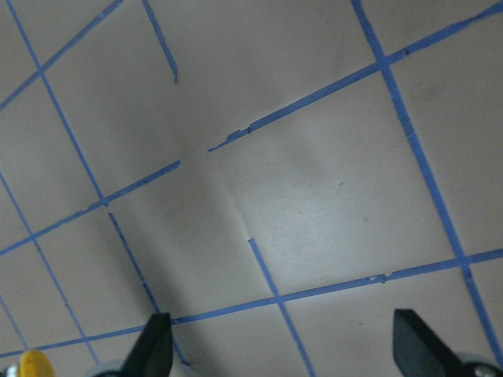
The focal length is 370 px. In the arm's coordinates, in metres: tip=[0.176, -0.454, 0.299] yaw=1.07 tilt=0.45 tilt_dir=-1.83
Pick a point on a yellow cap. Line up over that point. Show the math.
Yellow cap: pixel (35, 363)
Going straight down, the gripper lands at: (374, 184)
Error right in the image ~ -0.226 m
Error up in the image ~ -0.110 m
Image right, in the arm's axes = (cos(yaw), sin(yaw)) = (cos(1.07), sin(1.07)) = (0.480, 0.877)
Image up, in the arm's axes = (-sin(yaw), cos(yaw)) = (-0.877, 0.480)
Move = error right * image right + error up * image up = -0.226 * (0.480, 0.877) + (-0.110) * (-0.877, 0.480) = (-0.012, -0.251) m
Goal = tip + move = (0.176, -0.454) + (-0.012, -0.251) = (0.164, -0.705) m
Length of the move = sqrt((-0.012)**2 + (-0.251)**2) = 0.251 m
Already lined up (within 0.02 m)? 0.251 >= 0.02, so no
